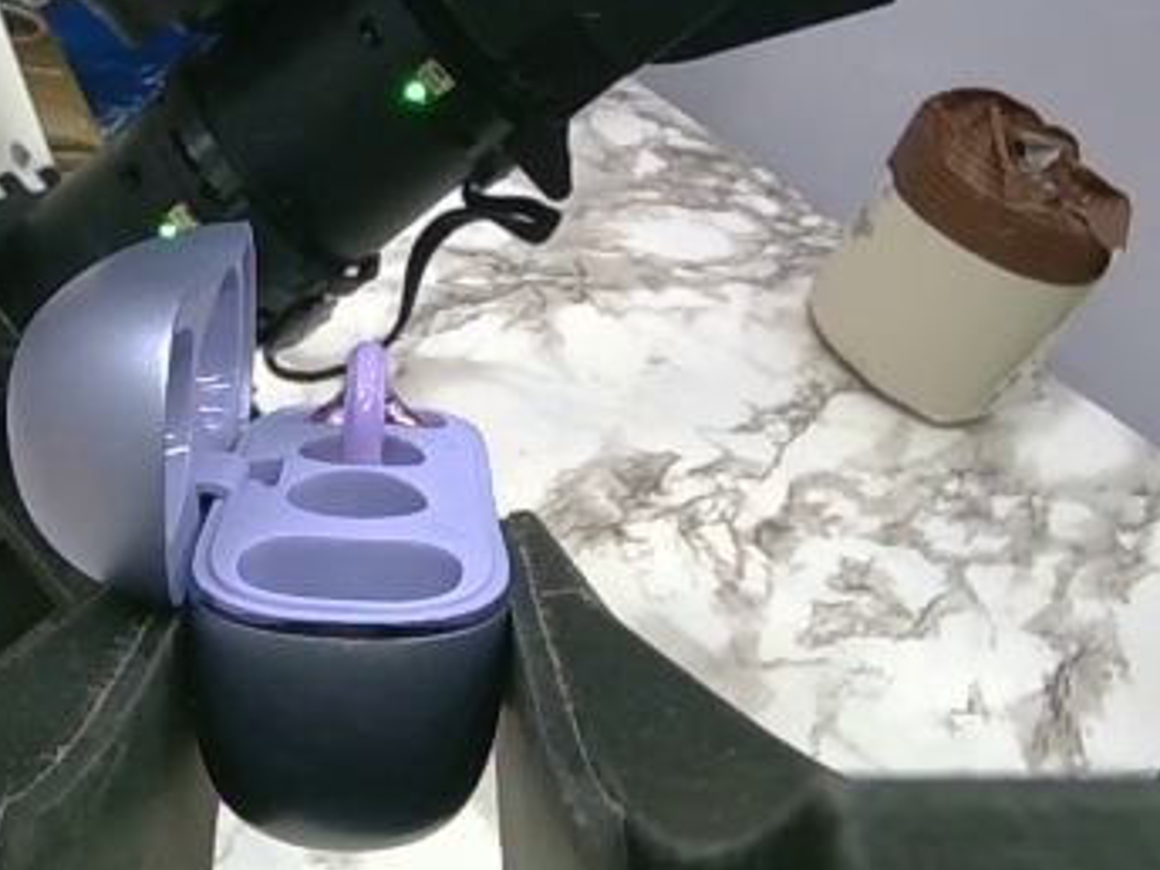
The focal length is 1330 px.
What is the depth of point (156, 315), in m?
0.10
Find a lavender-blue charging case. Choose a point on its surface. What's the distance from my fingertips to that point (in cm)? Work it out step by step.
Where the fingertips would meet: pixel (363, 543), depth: about 14.9 cm
Lavender-blue charging case: pixel (338, 588), depth: about 11.1 cm
Ahead = object depth - fingertip depth = 11.1 - 14.9 = -3.8 cm
Right of the fingertips: about -0.1 cm
Down from the fingertips: about -0.1 cm
Distance = sqrt(ahead^2 + right^2 + down^2) = sqrt((-3.8)^2 + (-0.1)^2 + (-0.1)^2) = 3.8 cm
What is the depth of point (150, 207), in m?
0.27
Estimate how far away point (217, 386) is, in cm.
14.1
